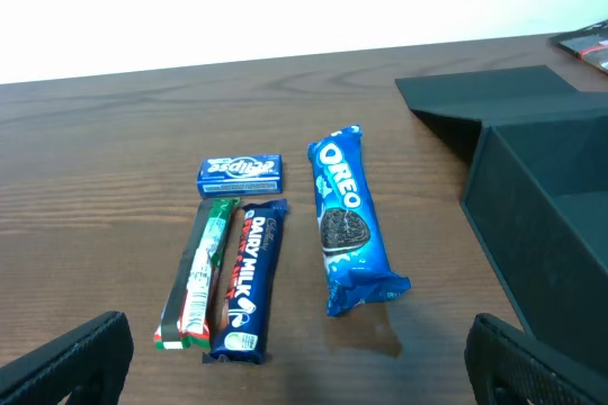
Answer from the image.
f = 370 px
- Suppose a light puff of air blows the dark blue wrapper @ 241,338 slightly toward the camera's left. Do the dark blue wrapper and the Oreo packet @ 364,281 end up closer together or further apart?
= further apart
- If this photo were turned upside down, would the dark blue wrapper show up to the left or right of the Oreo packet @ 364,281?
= right
